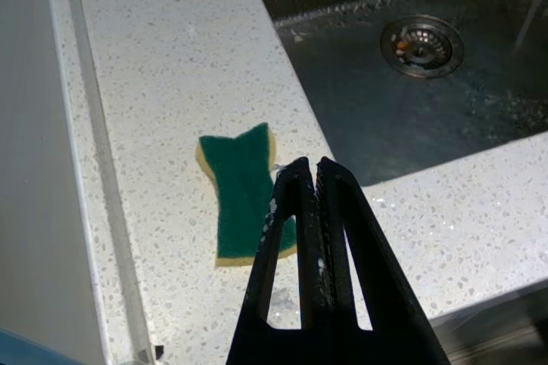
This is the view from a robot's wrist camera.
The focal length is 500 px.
Q1. Starting above the round drain, does the gripper need to move right in the image to reach the sponge?
A1. no

Q2. To make the sponge as far from the camera as the round drain, which way would the sponge need to move, away from the camera or toward the camera?
A2. away from the camera

Q3. Looking from the camera, where would a wedge on the sponge stop it from drifting sideways into the round drain, left or right?
A3. right

